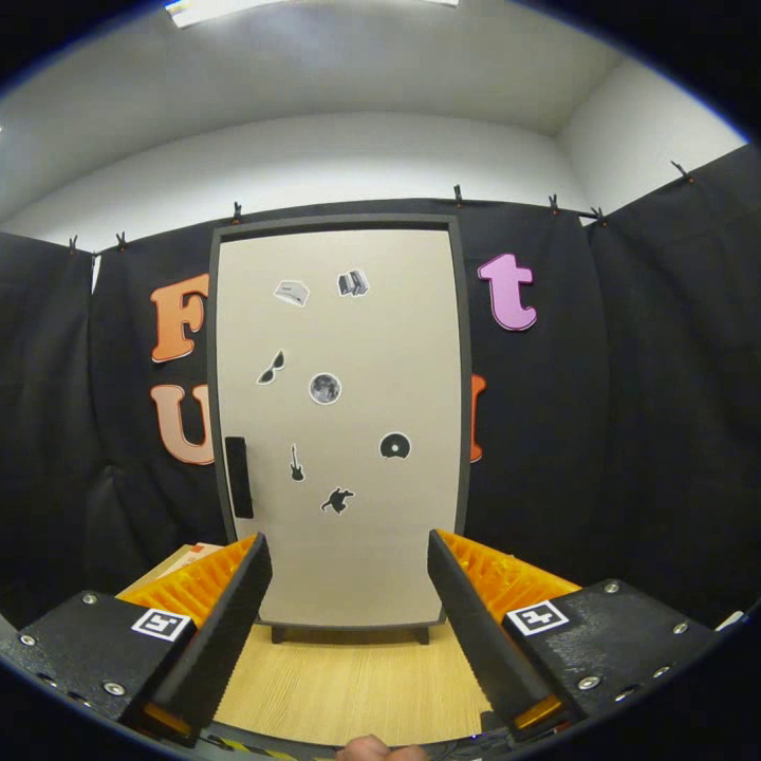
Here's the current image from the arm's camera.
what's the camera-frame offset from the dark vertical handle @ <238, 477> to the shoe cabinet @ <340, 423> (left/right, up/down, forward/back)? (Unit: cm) right 14.1 cm, up 8.7 cm, forward 0.3 cm
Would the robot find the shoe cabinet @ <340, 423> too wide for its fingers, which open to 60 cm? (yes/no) no
